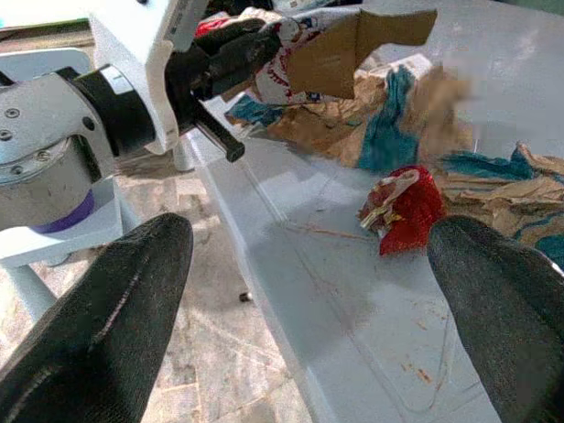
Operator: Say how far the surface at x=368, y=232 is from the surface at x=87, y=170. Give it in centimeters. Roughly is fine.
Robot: I get 18 cm.
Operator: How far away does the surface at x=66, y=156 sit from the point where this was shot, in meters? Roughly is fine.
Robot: The camera is 0.17 m from the surface at x=66, y=156.
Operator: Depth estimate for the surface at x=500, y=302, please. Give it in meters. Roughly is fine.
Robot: Somewhere near 0.07 m.
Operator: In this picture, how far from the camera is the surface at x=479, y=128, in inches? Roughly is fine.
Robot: I'd estimate 15 in.
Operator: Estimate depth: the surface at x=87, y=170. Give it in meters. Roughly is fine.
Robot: Somewhere near 0.19 m.
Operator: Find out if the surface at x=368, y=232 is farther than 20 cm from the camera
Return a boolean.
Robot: true
